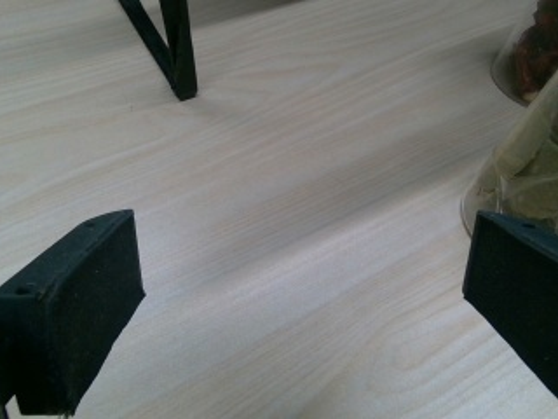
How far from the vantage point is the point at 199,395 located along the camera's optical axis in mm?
145

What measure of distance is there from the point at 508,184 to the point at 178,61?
6.75 inches

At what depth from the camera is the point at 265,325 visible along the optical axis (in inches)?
6.33

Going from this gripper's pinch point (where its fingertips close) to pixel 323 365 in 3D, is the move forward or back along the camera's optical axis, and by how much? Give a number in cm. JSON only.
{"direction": "forward", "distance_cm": 4.0}

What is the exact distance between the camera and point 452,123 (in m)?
0.235

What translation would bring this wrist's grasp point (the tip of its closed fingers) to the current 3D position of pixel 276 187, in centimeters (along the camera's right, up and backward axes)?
(-0.8, 1.9, -8.7)

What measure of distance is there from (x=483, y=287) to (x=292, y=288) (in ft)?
0.303

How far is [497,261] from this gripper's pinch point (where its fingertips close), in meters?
0.051

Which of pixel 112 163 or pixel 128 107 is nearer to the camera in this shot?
pixel 112 163

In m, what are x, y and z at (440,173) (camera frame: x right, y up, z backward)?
(0.090, 0.020, -0.212)

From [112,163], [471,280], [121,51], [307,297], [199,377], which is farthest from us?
[121,51]

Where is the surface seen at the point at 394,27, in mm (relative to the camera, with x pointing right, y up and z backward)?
(88, 139, -289)

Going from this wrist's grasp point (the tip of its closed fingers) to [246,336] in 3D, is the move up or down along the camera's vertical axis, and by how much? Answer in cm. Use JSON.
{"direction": "down", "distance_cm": 4.5}

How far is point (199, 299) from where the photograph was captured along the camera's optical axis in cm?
16.6

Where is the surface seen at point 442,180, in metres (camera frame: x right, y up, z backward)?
(0.089, 0.016, -0.210)

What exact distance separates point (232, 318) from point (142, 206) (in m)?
0.075

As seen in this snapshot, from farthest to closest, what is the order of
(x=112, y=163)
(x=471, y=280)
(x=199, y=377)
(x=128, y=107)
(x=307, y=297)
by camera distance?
(x=128, y=107) → (x=112, y=163) → (x=307, y=297) → (x=199, y=377) → (x=471, y=280)

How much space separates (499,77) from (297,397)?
23.5cm

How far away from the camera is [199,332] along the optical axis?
0.518ft

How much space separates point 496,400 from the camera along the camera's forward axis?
0.149 metres

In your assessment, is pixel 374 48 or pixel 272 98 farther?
pixel 374 48

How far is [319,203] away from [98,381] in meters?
0.126

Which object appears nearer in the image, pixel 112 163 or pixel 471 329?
pixel 471 329

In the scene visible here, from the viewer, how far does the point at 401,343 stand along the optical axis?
0.160 meters

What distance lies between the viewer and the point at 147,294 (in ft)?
0.544

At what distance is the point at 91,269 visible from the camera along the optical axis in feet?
0.236

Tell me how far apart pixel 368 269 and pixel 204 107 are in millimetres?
137
